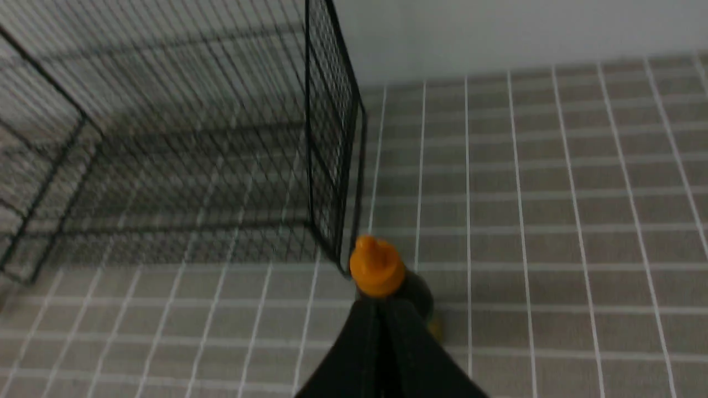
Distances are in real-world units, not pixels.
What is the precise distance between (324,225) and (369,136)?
12.1 cm

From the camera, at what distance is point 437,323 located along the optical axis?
0.418m

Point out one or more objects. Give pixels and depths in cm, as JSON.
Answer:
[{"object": "sauce bottle", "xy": [379, 268], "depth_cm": 30.2}]

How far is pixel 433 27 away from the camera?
0.539m

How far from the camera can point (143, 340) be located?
0.477 metres

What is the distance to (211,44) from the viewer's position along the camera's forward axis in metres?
0.571

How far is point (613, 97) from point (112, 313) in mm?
548

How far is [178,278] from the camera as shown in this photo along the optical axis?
0.502 m

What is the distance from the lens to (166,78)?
617 mm

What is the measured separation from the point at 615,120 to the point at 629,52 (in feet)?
0.302

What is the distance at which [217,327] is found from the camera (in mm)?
468

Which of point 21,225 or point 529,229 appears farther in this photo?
point 21,225

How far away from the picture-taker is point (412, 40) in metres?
0.553

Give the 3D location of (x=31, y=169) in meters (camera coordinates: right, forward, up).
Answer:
(-0.409, 0.619, 0.047)

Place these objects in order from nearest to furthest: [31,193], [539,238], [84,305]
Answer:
[539,238] → [84,305] → [31,193]

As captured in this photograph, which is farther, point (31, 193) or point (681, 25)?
point (31, 193)

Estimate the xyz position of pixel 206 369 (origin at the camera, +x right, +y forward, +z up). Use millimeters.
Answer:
(-142, 451, -145)

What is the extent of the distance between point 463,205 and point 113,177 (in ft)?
1.319
